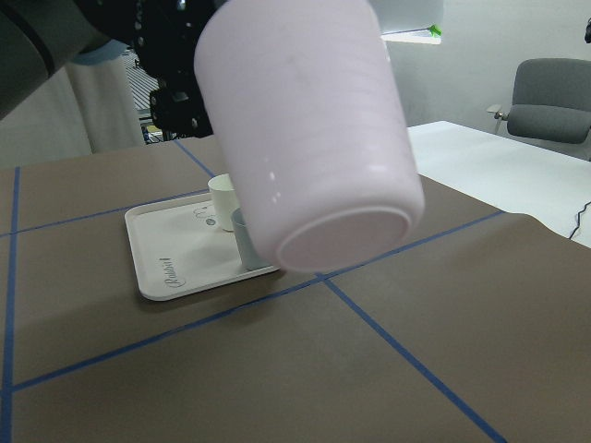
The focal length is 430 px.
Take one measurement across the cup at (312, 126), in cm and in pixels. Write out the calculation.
True span ≈ 7.6 cm
Edges: (222, 152), (399, 102)
Span in the image = √((399 - 222)² + (152 - 102)²) = 184 px
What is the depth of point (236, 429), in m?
0.405
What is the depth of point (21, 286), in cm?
61.8
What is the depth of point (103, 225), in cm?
77.7
